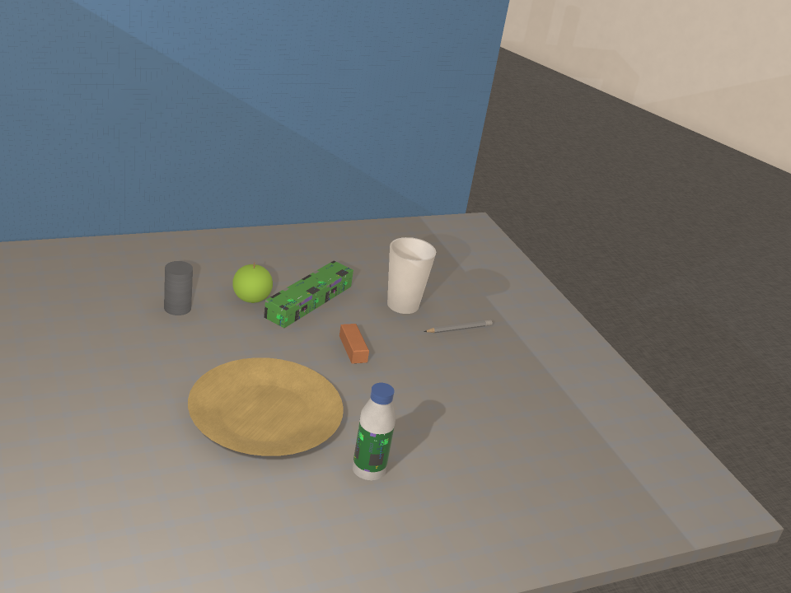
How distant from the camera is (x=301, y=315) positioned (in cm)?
162.2

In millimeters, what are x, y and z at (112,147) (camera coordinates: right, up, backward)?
(-517, 272, -1774)

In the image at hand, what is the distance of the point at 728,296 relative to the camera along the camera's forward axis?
127.31 inches

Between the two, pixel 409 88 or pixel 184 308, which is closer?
pixel 184 308

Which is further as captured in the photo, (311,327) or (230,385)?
(311,327)

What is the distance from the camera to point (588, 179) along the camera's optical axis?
12.760 feet

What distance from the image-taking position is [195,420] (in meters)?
1.339

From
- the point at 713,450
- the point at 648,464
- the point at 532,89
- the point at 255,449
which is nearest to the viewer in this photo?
the point at 255,449

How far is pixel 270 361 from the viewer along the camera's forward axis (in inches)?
58.21

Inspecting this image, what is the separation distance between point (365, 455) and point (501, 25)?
1.027m

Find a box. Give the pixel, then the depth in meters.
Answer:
(307, 294), 1.620 meters

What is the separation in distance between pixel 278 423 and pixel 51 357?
0.361m

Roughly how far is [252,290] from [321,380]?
0.235 m

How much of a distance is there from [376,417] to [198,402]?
0.278 m

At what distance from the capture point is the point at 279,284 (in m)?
1.702

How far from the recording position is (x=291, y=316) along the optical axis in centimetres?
159.3

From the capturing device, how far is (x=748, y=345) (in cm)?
298.4

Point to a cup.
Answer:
(408, 273)

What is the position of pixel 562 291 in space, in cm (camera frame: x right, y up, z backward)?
(53.3, 1.7, -309.9)
